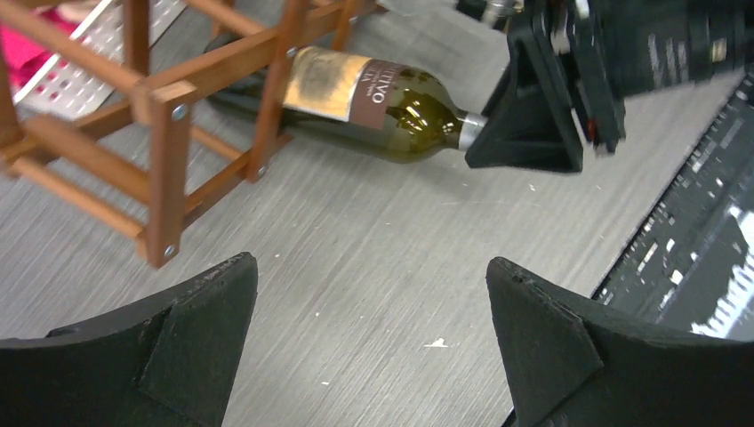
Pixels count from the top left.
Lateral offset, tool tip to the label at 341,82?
That's 2.2 cm left.

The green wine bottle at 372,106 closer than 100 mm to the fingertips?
nope

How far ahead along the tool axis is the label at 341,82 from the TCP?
16.4 cm.

